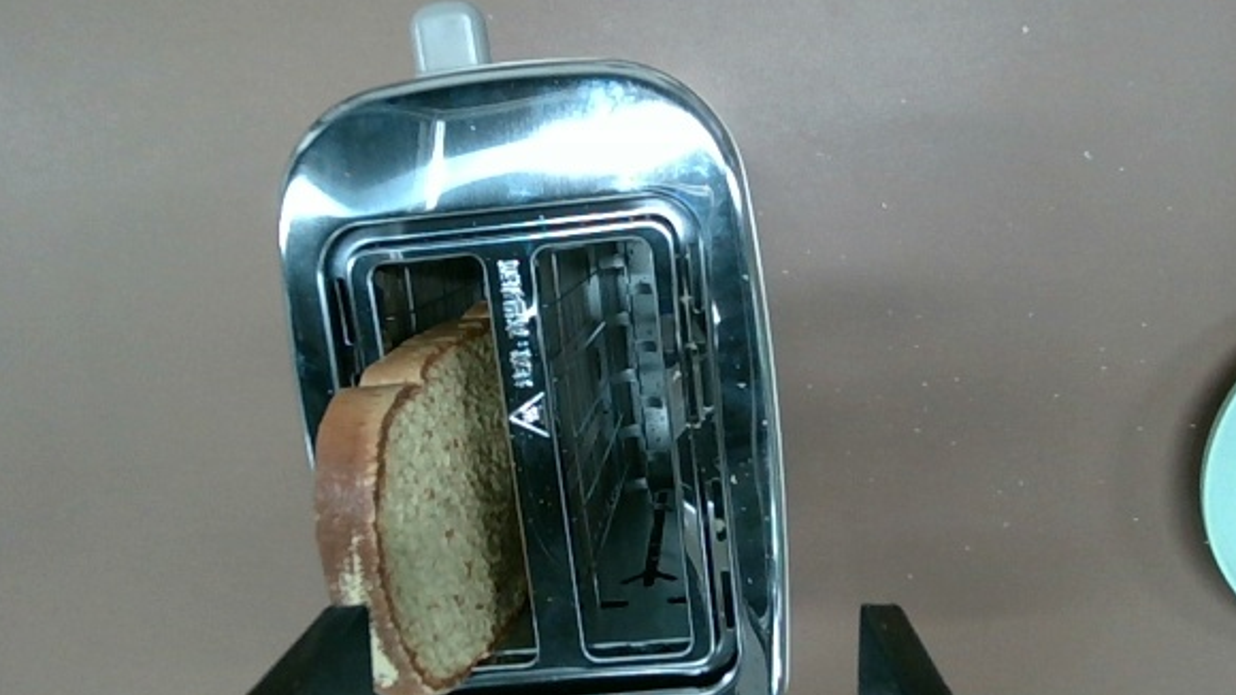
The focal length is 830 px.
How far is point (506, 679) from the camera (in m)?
0.278
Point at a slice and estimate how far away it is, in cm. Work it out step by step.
Pixel: (442, 504)
Edges: (394, 347), (439, 694)
Size in the image = √((439 - 394)² + (694 - 347)²) = 350 px
True size ≈ 10.5 cm
Depth = focal length · true size / size in the image = 830 · 10.5 / 350 = 24.9 cm
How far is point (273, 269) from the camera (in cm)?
44.6
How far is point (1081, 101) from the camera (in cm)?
41.4
